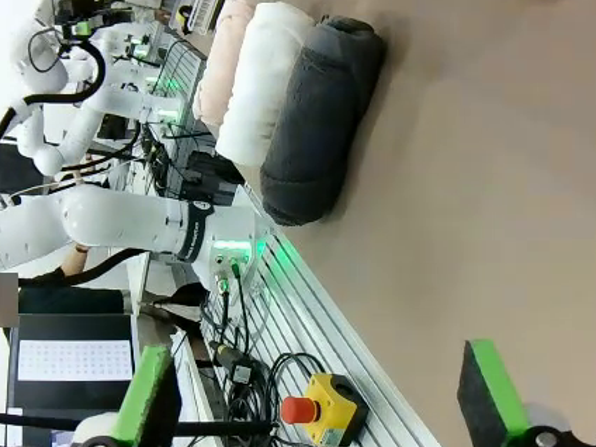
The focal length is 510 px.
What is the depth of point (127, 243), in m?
0.936
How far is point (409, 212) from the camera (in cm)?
41.7
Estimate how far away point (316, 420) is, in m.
0.653
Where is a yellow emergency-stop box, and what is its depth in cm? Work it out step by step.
Pixel: (325, 399)
Edges: (303, 391), (359, 434)
Apparent size = √((359 − 303)² + (434 − 391)²) = 71 px
True size ≈ 9.8 cm
Depth = focal length × true size ÷ apparent size = 510 × 9.8 ÷ 71 = 70.4 cm
